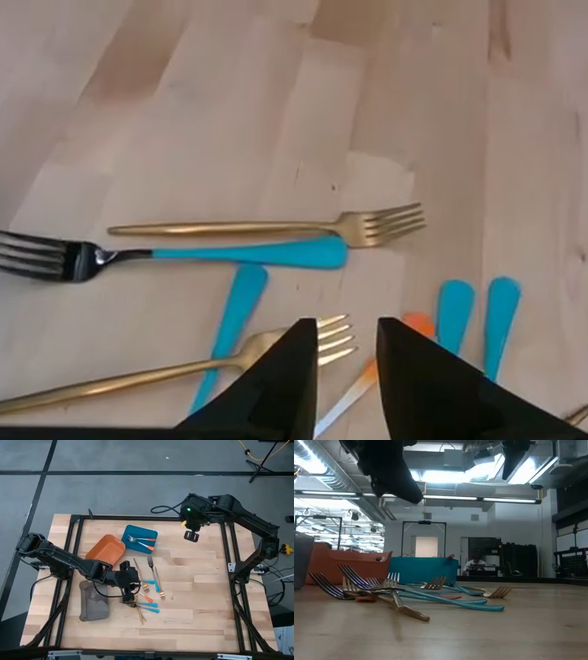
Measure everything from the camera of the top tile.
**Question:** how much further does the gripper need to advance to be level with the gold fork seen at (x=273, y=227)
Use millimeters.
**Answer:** Roughly 166 millimeters

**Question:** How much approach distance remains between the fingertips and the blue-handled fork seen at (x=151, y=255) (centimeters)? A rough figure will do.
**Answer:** Roughly 15 centimeters

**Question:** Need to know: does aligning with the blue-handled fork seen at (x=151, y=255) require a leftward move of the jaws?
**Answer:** Yes

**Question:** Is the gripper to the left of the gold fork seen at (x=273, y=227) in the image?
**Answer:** No

